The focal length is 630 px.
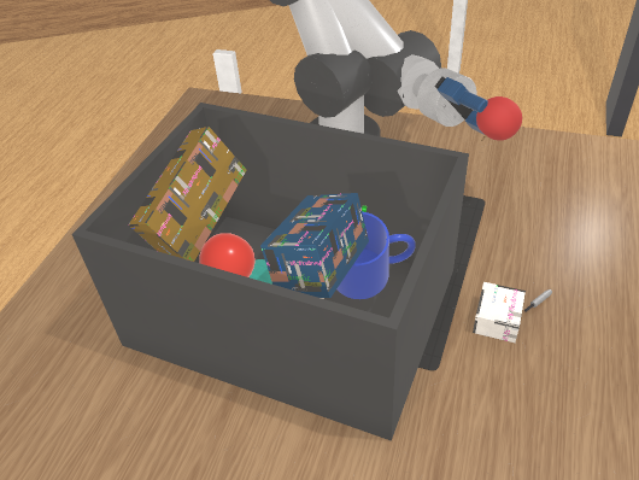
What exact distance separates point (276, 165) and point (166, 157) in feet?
0.544

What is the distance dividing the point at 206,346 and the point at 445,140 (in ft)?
2.118

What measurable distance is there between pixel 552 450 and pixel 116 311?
0.572 metres

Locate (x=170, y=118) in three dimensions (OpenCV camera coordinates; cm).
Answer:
(-31.1, -25.3, 131.1)

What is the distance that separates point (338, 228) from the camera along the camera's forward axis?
706 millimetres

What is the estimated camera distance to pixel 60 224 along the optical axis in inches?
87.47

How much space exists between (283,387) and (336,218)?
0.233m

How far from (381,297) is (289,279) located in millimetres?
267

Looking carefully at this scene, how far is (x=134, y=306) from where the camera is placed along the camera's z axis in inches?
31.56

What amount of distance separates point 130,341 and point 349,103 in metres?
0.525

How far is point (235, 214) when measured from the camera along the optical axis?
3.481ft

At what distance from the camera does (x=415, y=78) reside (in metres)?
1.059

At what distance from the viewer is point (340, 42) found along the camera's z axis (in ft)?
3.411

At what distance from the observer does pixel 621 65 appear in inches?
92.27

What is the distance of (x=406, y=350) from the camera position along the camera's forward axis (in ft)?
2.335

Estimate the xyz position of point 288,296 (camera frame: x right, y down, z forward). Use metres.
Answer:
(-0.032, 0.058, 0.655)

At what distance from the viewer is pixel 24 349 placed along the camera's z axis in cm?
90.2

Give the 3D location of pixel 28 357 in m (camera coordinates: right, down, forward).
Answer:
(-0.413, 0.167, 0.891)
